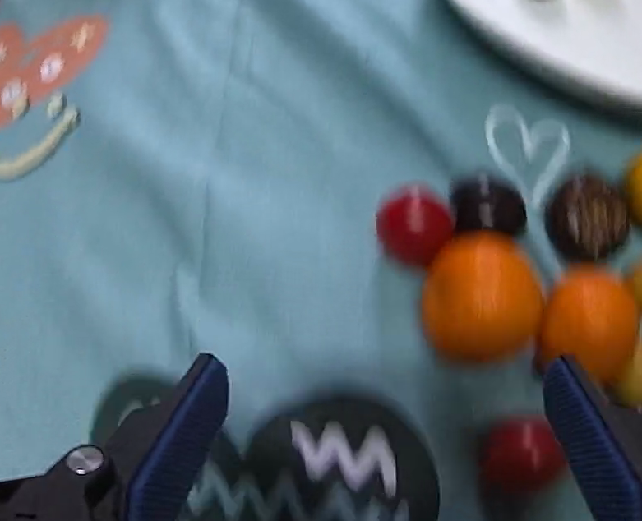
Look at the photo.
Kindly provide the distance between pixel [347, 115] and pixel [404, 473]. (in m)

0.17 meters

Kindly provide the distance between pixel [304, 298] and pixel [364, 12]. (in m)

0.18 meters

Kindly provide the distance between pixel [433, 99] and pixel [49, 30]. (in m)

0.27 meters

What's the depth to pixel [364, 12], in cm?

27 centimeters

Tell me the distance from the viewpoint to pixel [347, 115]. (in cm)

24 centimeters

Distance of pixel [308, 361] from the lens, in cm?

19 centimeters

